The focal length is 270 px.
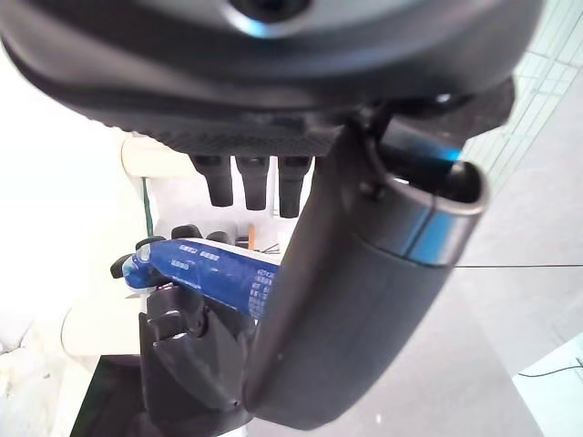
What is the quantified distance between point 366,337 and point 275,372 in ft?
0.112

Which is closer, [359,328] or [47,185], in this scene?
[359,328]

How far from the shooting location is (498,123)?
0.176ft

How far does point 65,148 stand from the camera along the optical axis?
16.62 inches

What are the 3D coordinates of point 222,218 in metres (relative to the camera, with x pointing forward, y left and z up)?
(0.684, 0.174, 0.021)

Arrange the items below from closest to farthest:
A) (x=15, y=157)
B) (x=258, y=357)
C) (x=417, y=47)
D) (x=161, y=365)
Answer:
(x=417, y=47) → (x=258, y=357) → (x=161, y=365) → (x=15, y=157)

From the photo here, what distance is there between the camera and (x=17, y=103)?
14.46 inches

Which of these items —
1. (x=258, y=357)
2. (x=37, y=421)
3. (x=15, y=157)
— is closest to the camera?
(x=258, y=357)

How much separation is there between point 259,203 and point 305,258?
4.60 inches

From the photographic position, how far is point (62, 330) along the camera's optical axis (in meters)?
0.346

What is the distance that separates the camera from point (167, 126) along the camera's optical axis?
0.064 metres

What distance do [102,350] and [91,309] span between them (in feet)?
0.388

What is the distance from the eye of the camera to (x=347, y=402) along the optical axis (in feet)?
0.277

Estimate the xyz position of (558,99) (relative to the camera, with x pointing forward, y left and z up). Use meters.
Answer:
(0.608, -0.604, 0.289)

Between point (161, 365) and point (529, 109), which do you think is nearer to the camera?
point (161, 365)

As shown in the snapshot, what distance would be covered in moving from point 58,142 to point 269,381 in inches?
20.13

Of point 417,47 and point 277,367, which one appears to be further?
point 277,367

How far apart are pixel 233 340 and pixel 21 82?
45.5 cm

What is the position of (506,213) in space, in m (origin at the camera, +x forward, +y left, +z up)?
(0.792, -0.621, 0.040)

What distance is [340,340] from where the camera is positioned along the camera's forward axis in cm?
6.8

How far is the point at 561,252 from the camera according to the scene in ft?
3.039

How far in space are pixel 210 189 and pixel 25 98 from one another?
41.3 centimetres

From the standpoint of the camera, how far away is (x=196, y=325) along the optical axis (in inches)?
6.31
